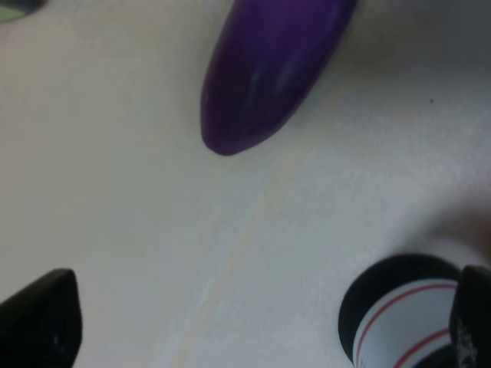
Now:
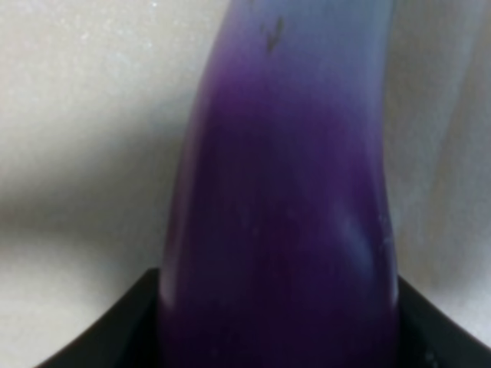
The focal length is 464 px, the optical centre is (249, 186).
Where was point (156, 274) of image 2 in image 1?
on the gripper
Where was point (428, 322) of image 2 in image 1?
on the gripper
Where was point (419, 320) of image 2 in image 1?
on the gripper
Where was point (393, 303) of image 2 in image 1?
on the gripper
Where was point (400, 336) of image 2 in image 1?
on the gripper
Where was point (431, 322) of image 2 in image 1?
on the gripper
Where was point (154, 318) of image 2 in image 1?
on the gripper
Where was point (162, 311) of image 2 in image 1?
on the gripper
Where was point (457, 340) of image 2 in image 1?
on the gripper
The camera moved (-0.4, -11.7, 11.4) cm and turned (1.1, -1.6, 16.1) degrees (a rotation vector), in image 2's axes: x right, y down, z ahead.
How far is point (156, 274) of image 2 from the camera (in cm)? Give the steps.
In image 1: it moves with the camera, so can't triangulate
Estimated depth ≈ 11.6 cm
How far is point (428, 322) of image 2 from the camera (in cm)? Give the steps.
In image 1: it moves with the camera, so can't triangulate
Estimated depth ≈ 9.2 cm
